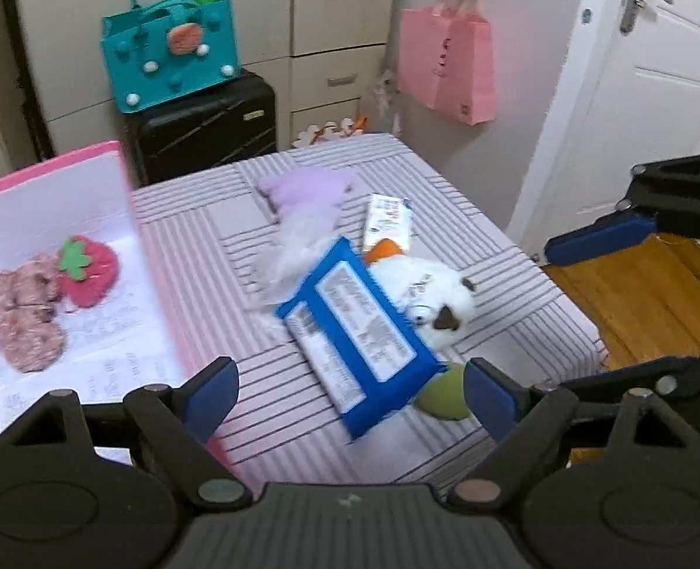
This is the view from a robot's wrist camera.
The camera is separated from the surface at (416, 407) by 0.313 meters.
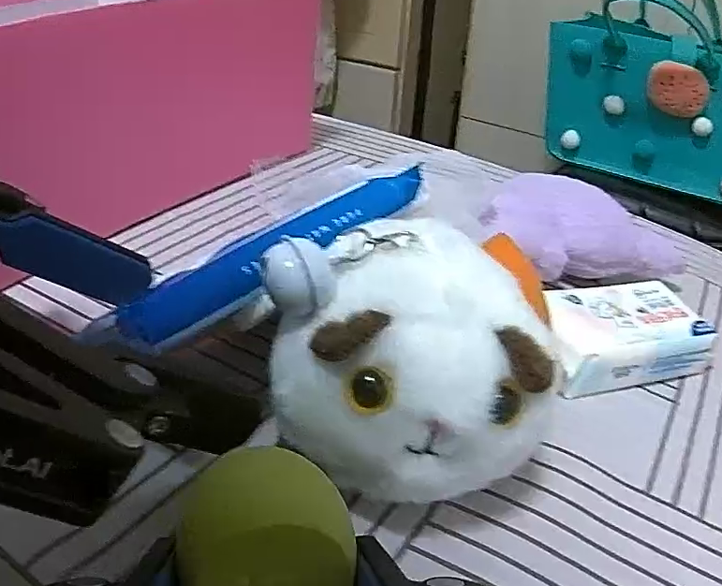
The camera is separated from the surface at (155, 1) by 0.286 meters.
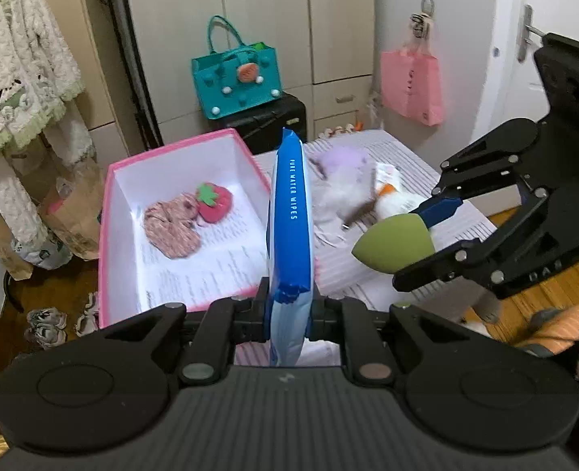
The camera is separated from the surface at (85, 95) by 0.917 meters.
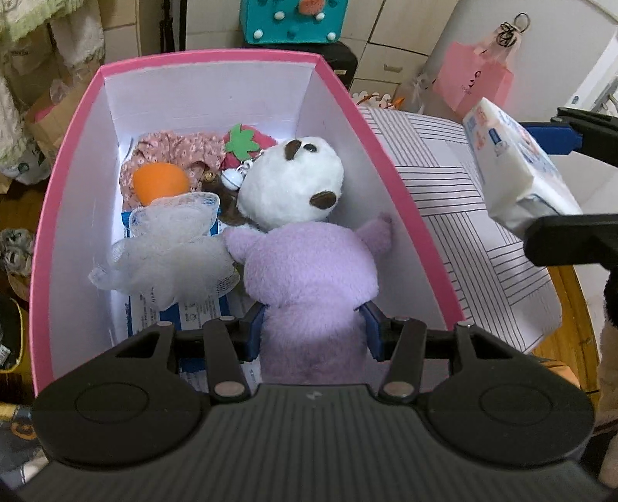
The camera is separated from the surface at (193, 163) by 0.213 meters.
